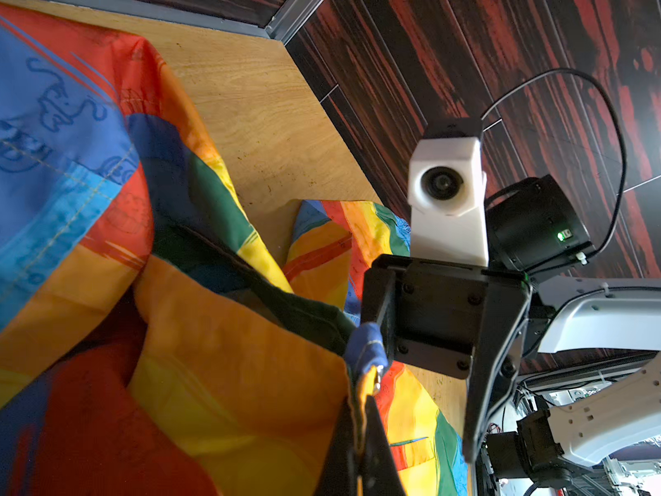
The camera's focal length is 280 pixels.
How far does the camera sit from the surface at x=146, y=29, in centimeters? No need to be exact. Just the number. 28
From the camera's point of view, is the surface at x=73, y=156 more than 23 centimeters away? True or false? false
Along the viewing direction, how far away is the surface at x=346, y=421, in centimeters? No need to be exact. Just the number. 8
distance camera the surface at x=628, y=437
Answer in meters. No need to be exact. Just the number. 0.32
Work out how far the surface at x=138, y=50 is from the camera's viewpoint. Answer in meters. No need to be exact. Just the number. 0.18
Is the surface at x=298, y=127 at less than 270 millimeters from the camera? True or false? false
